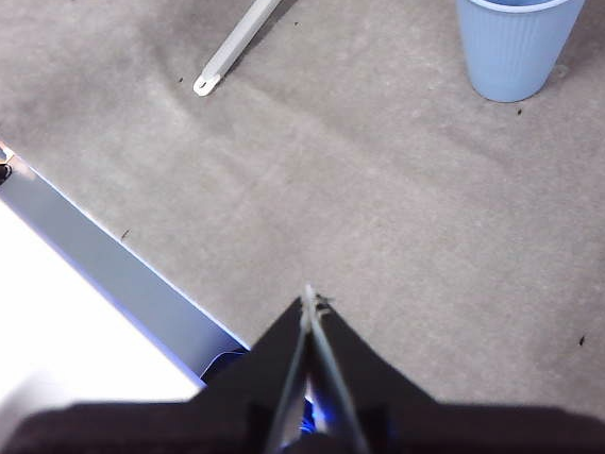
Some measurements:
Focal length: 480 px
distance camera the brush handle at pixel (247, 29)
44.9 cm
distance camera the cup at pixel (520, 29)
26.8 cm
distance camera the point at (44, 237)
43.8 cm
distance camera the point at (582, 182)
32.1 cm
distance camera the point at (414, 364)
31.3 cm
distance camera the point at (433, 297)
32.3 cm
